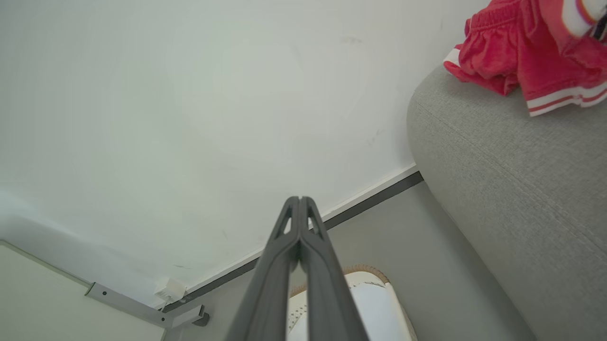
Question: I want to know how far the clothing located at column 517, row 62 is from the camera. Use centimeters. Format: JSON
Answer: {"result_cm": 20.0}

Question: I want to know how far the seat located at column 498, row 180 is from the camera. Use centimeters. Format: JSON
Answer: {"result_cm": 21.9}

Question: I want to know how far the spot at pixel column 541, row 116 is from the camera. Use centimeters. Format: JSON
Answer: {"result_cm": 19.6}

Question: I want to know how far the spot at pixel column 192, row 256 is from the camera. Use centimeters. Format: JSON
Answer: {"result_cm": 84.8}

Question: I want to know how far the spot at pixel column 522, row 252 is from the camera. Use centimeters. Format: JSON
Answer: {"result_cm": 19.8}

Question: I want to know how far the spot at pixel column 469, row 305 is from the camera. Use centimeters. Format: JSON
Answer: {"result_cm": 41.5}

